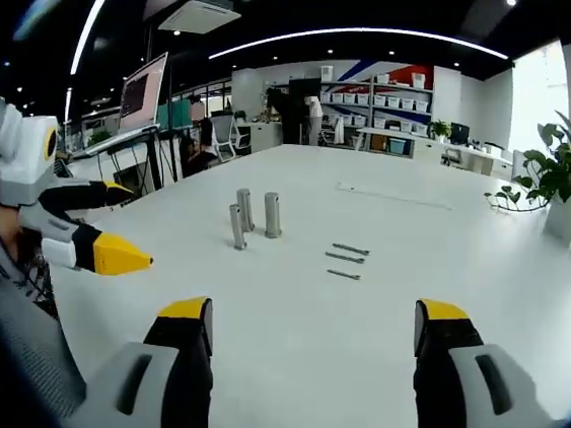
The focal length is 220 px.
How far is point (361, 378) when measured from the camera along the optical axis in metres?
0.12

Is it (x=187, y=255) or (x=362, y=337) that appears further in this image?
(x=187, y=255)

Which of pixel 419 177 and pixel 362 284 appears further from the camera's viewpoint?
pixel 419 177

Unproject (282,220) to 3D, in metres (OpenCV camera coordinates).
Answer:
(-0.005, 0.011, 0.363)

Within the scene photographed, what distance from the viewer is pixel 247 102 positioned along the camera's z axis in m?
5.26

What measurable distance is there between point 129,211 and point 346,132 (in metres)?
5.33

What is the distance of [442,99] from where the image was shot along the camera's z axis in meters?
3.52

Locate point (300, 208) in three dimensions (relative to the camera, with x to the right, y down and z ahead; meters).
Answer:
(0.029, -0.011, 0.408)

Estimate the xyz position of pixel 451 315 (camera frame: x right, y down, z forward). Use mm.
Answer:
(106, 68, 96)

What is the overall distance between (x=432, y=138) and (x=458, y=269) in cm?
336.1

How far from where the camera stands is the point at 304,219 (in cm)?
36.4

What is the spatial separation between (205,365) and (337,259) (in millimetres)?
206

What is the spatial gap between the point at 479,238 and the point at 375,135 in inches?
191.20

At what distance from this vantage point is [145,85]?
515 mm

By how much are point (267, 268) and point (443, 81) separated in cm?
584.7

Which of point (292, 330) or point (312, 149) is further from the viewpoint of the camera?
point (312, 149)

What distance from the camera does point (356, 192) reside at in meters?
0.48

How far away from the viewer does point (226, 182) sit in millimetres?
561

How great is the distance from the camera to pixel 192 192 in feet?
1.63

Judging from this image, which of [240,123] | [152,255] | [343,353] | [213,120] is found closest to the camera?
[343,353]

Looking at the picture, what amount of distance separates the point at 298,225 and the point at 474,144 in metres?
3.77

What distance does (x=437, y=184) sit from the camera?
0.56 metres

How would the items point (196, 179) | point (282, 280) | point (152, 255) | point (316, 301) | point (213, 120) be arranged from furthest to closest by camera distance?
point (213, 120) > point (196, 179) > point (152, 255) > point (282, 280) > point (316, 301)
